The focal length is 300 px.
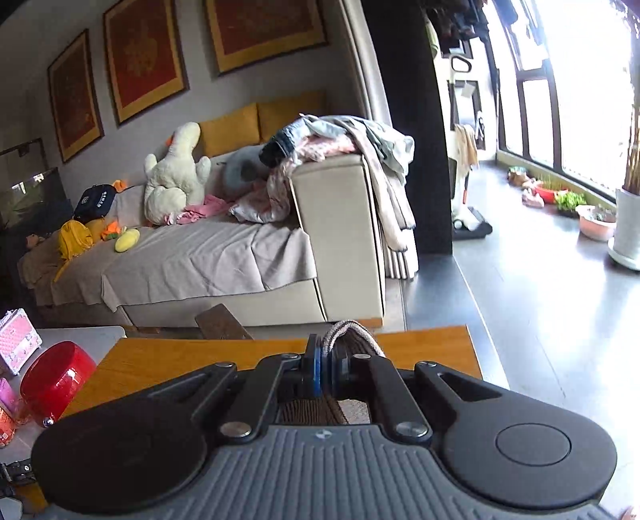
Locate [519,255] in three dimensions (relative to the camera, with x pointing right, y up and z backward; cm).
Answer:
(106.4, 9.1, -137.8)

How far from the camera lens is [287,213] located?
1.025m

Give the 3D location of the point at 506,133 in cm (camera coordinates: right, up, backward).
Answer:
(232.0, 175.8, -298.6)

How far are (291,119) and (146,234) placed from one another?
1.030m

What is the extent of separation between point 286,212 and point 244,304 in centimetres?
39.4

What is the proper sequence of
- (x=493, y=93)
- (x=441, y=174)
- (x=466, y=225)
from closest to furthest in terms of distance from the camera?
(x=441, y=174) → (x=466, y=225) → (x=493, y=93)

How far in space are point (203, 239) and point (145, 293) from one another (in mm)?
417

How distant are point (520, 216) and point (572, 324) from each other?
118.7 centimetres

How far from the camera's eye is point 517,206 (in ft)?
6.463

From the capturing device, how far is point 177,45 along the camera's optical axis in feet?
4.350

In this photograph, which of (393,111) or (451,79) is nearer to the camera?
(393,111)

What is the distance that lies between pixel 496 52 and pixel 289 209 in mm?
3578

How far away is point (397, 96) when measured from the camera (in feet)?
3.637

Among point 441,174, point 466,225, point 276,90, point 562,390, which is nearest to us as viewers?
point 562,390

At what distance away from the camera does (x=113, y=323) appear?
133.4 centimetres

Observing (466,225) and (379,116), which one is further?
(466,225)

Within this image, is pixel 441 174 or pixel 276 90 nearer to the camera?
pixel 441 174

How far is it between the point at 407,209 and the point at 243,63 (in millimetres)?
1273

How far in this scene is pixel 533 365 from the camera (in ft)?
2.601

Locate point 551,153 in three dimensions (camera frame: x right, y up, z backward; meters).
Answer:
(2.197, 1.148, -2.087)

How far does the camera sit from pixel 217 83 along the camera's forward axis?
1.459 meters

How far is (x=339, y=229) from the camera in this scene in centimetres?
93.3

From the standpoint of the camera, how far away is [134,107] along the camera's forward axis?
1.554m
